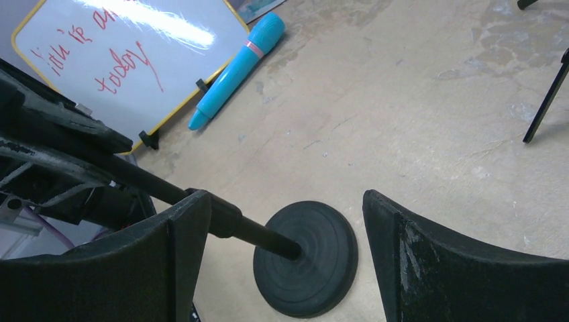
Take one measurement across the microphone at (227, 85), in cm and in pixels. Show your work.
Actual size ≈ 22.7 cm
Edges: (196, 129), (278, 16)
Apparent size = √((278 − 196)² + (129 − 16)²) = 140 px
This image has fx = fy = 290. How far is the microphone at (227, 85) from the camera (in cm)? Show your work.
Depth = focal length × actual size ÷ apparent size = 290 × 22.7 ÷ 140 = 47.0 cm
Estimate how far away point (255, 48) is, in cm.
47.1
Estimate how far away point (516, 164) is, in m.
0.225
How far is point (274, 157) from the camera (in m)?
0.376
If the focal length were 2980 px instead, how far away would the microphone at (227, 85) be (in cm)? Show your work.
Depth = focal length × actual size ÷ apparent size = 2980 × 22.7 ÷ 140 = 483.2 cm
